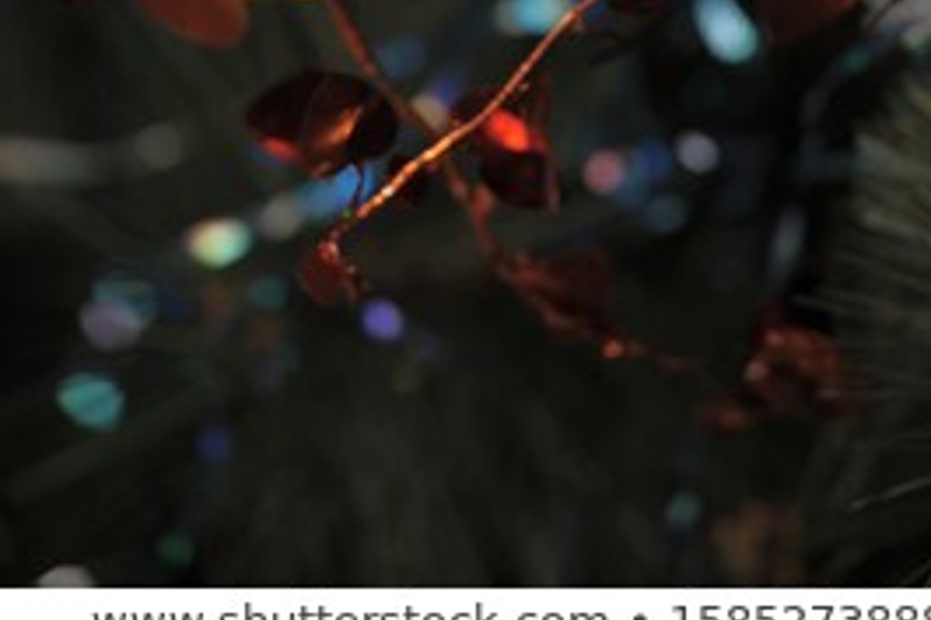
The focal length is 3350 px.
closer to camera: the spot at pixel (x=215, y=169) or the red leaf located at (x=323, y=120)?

The red leaf located at (x=323, y=120).

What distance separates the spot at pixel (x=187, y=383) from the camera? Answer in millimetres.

724 millimetres.

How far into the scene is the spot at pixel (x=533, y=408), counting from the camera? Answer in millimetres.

745 millimetres.

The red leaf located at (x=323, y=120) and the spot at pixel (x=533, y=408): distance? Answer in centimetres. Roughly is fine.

24 centimetres.

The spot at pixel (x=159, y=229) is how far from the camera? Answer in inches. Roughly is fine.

29 inches.

